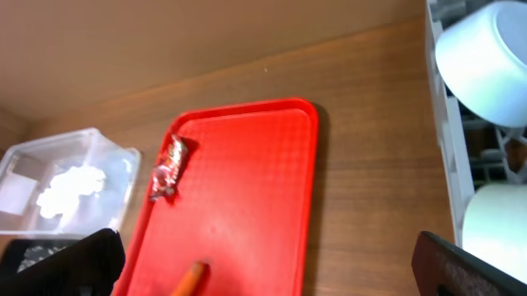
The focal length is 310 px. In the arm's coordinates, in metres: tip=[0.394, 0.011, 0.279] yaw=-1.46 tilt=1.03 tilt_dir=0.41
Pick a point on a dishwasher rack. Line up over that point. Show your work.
Dishwasher rack: pixel (517, 156)
Going straight down, the gripper lands at: (386, 294)
Offset right in the picture ≈ 0.153 m
Offset up in the picture ≈ 0.124 m
Picture right, in the arm's axes = (cos(yaw), sin(yaw)) = (cos(-1.46), sin(-1.46)) = (0.111, -0.994)
Picture up, in the arm's axes = (-sin(yaw), cos(yaw)) = (0.994, 0.111)
Move = offset right * picture right + offset up * picture up = 0.153 * (0.111, -0.994) + 0.124 * (0.994, 0.111) = (0.140, -0.138) m
New position = tip + move = (0.394, 0.011) + (0.140, -0.138) = (0.534, -0.127) m
Distance to move = sqrt(0.140^2 + (-0.138)^2) = 0.197 m
Lined up to begin with (within 0.02 m)? 0.197 >= 0.02, so no
